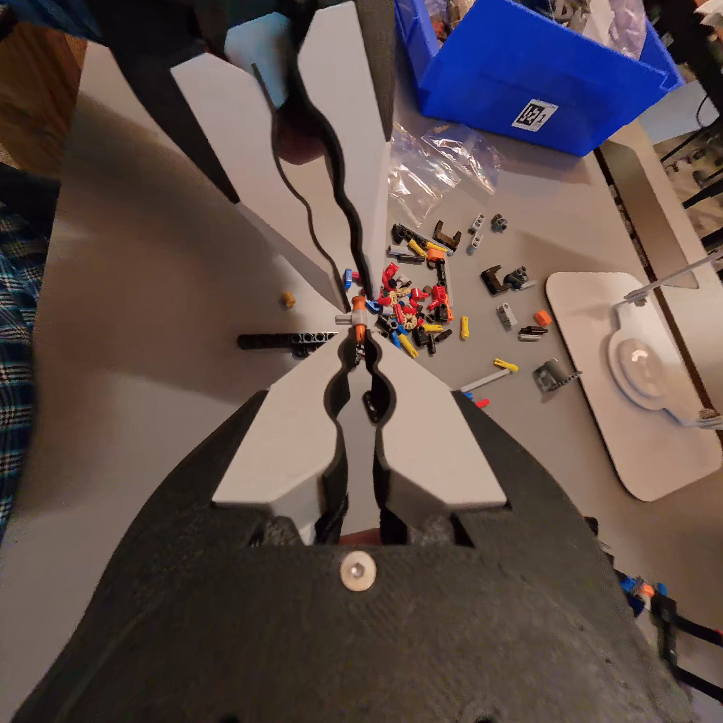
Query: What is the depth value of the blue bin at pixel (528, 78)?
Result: 30 centimeters
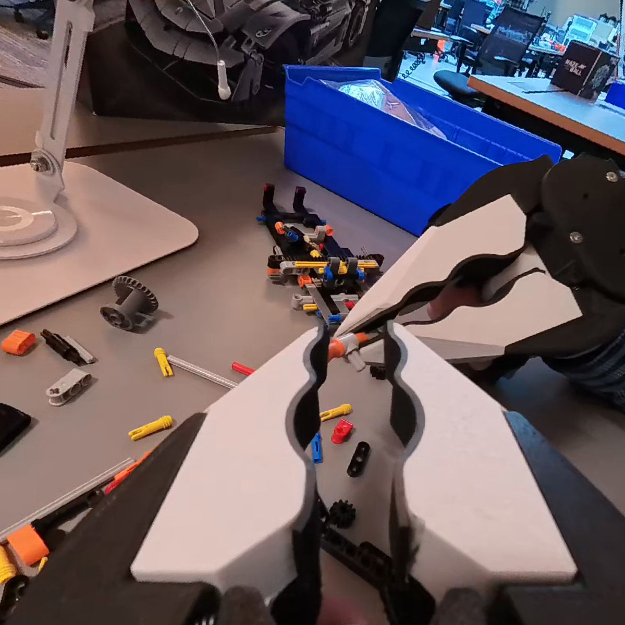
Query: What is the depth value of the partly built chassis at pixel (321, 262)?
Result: 34 centimeters
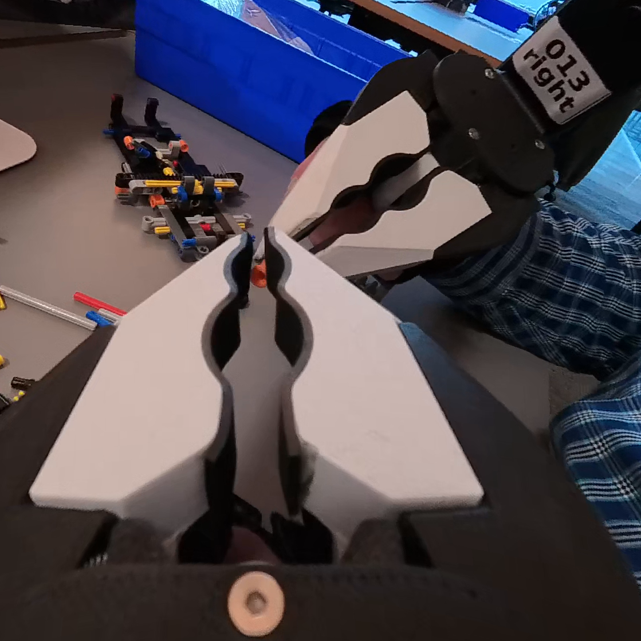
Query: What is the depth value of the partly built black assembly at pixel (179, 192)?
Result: 31 centimeters
